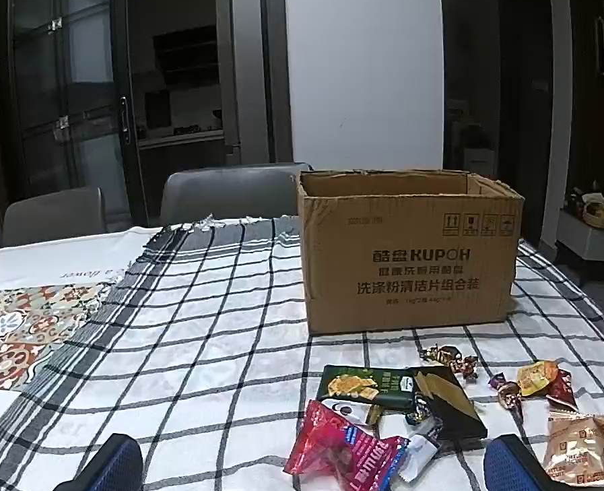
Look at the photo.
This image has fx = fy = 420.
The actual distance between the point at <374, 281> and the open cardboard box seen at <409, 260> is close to 41 millimetres.
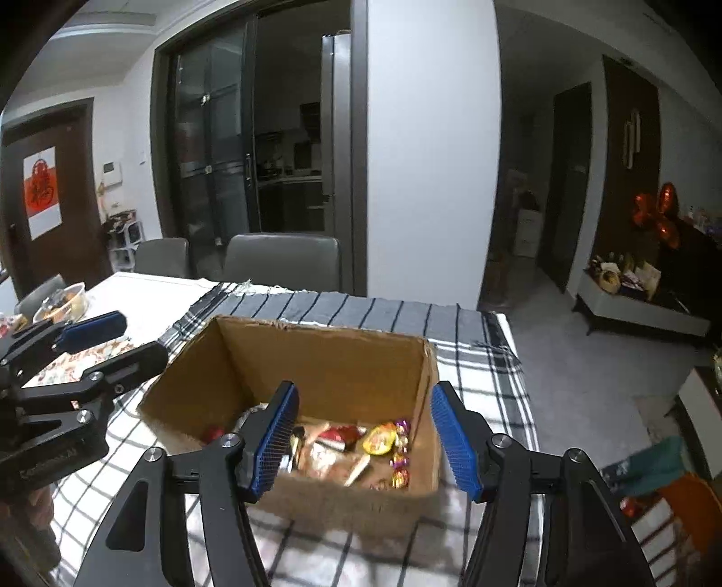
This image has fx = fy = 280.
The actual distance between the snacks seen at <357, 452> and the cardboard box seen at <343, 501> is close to 144 millimetres.
